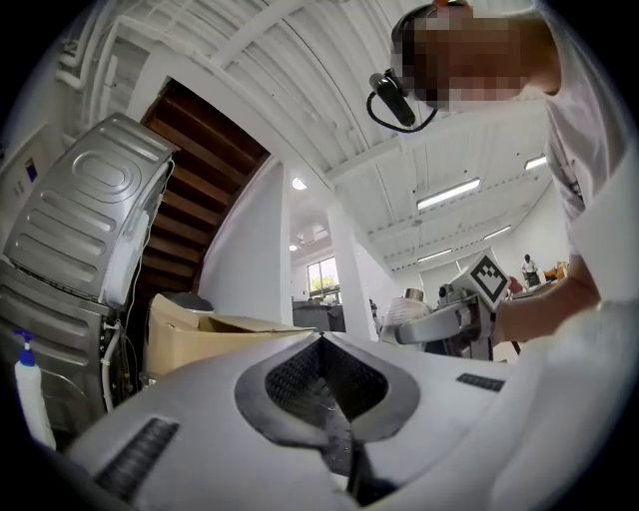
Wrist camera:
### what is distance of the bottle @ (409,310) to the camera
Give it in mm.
175 millimetres

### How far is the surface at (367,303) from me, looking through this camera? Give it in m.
1.504 metres

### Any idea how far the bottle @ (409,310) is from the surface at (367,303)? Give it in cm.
145.3 centimetres

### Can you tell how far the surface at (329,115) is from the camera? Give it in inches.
48.9 inches

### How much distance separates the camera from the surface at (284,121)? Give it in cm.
118.9 centimetres

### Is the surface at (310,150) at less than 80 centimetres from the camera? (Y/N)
N

